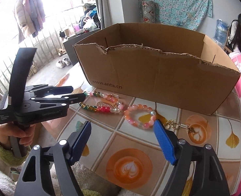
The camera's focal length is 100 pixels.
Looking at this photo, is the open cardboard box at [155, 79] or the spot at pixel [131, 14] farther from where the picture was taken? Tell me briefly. Probably the spot at pixel [131, 14].
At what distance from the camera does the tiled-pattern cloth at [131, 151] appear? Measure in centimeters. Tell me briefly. Looks like 13.8 centimeters.
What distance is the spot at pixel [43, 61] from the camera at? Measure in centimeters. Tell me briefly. The depth is 166.4 centimeters.
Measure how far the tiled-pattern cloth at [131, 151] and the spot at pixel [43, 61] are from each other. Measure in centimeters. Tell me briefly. That's roughly 247.4 centimeters.
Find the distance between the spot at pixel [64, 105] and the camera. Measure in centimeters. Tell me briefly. It's about 12.7 centimeters away.
